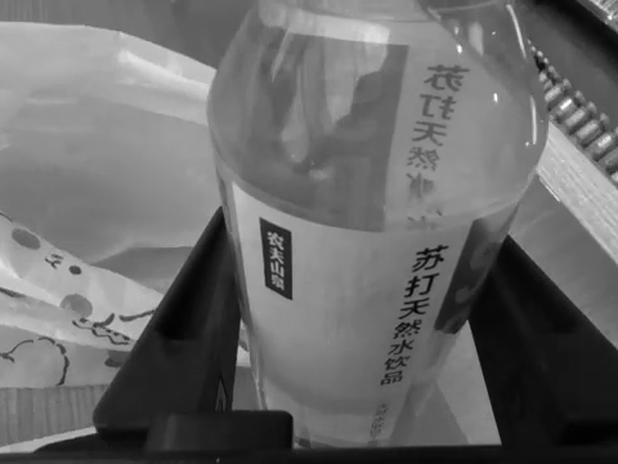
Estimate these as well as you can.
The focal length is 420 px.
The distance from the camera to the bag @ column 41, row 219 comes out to 0.29 m.
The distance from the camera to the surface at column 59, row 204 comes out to 0.30 m.
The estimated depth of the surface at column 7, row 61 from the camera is 0.25 m.
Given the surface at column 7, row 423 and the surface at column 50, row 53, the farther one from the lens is the surface at column 50, row 53.
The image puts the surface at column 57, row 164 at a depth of 0.30 m.
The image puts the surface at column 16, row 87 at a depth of 0.26 m.
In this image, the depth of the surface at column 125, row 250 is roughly 0.32 m.
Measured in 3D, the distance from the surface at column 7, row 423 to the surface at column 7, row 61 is 0.21 m.
